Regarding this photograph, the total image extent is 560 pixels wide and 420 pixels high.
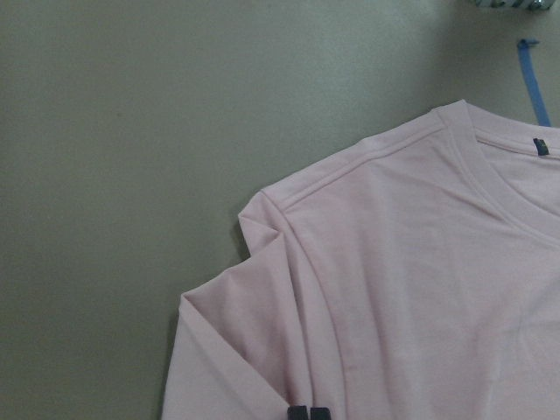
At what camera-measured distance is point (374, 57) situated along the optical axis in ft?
0.90

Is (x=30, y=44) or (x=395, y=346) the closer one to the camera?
(x=395, y=346)

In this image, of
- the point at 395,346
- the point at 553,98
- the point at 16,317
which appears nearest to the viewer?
the point at 16,317

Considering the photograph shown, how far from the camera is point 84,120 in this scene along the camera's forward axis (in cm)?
22.6

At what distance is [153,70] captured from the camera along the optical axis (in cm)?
24.3

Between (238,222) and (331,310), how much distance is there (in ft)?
0.22

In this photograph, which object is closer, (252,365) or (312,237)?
(252,365)

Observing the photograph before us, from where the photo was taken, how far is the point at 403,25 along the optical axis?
288 millimetres

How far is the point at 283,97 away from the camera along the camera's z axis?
25.2 centimetres

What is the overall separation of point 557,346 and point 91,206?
0.27m

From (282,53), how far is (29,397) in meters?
0.23

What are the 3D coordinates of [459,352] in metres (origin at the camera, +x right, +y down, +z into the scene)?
(0.097, 0.075, 0.219)

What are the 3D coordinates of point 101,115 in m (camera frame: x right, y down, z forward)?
(-0.101, -0.054, 0.228)

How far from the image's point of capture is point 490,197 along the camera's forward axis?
9.99 inches

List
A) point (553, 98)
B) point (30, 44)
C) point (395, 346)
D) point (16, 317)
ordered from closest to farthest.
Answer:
point (16, 317), point (395, 346), point (30, 44), point (553, 98)

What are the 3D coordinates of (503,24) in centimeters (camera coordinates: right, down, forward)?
(16.8, -14.1, 30.4)

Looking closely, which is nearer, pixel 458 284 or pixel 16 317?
pixel 16 317

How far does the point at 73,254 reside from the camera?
20.3 centimetres

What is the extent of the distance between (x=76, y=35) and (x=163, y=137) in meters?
0.08

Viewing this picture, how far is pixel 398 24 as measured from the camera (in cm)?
28.7

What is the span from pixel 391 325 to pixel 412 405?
1.57 inches

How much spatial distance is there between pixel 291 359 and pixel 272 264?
4.8 cm

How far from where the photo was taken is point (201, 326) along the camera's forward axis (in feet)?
0.65
